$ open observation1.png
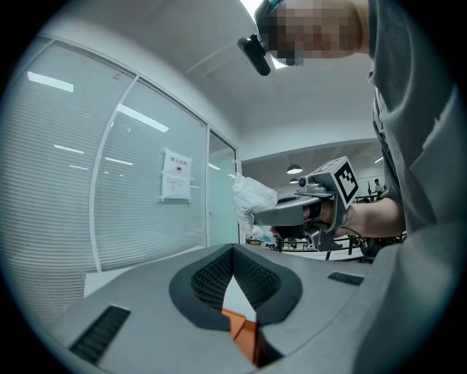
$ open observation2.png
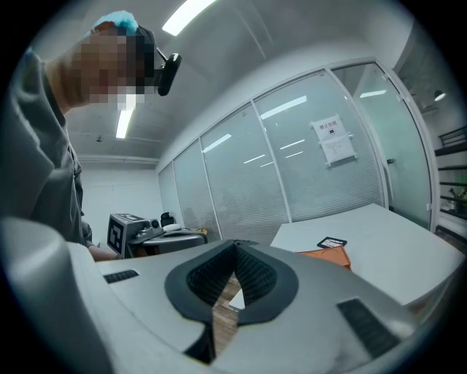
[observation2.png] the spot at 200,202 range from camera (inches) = 75.5
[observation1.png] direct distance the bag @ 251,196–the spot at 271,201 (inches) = 1.1
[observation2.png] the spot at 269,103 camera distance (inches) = 46.3
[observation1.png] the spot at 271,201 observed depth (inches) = 5.8
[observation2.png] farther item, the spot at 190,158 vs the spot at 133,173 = spot at 133,173
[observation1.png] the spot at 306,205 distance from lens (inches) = 5.8
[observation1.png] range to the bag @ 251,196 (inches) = 6.1
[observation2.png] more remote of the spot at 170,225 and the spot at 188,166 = spot at 188,166
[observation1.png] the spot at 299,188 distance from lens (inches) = 8.0
